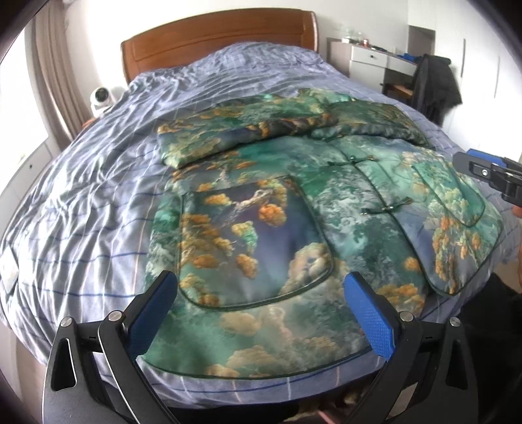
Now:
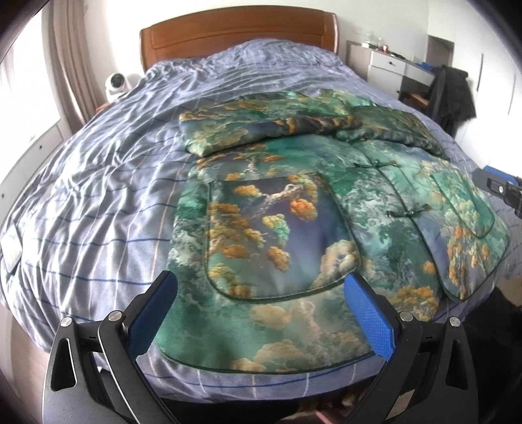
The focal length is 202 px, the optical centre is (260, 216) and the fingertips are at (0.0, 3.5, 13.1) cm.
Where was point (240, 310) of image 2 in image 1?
[210, 318]
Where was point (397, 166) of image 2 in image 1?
[375, 160]
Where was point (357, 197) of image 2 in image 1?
[329, 197]
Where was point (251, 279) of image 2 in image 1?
[220, 288]
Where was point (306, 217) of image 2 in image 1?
[275, 222]
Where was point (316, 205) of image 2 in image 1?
[285, 209]
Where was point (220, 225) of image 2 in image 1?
[191, 236]
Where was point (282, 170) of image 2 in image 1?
[253, 176]
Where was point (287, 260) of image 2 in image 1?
[255, 267]
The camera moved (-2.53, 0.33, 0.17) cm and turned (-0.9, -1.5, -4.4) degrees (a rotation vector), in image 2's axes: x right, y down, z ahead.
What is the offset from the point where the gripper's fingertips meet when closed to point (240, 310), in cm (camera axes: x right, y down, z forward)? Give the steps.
Match in image 1: (210, 318)
Lens distortion: too large to triangulate
Depth ≈ 13.7 cm
Right of the camera ≈ -1.4 cm
Down from the camera ≈ 6.9 cm
Offset = (right, down, depth) - fingertips = (-1.4, 6.9, 13.7) - (0.0, 3.5, 13.1) = (-1.4, 3.4, 0.6) cm
Between the fingers? no
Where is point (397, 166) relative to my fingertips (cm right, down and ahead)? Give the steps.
Match in image 1: (375, 160)
Lens distortion: too large to triangulate
Depth ≈ 24.6 cm
Right of the camera ≈ 20.7 cm
Down from the camera ≈ -7.5 cm
Offset = (right, down, depth) - fingertips = (20.7, -7.5, 24.6) - (0.0, 3.5, 13.1) = (20.7, -11.0, 11.5) cm
Between the fingers? no
